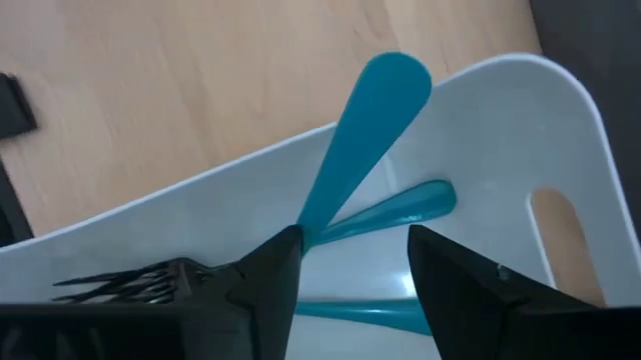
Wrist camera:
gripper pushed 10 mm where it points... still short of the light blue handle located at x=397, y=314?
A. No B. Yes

B

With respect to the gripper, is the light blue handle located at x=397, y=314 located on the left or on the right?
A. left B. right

B

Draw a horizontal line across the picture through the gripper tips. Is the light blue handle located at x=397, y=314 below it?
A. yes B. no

A

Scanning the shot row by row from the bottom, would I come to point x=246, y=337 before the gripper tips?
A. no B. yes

B

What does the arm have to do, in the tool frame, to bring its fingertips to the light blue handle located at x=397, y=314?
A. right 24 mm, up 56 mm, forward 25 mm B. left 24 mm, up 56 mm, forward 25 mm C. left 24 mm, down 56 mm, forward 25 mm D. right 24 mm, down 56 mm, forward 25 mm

D

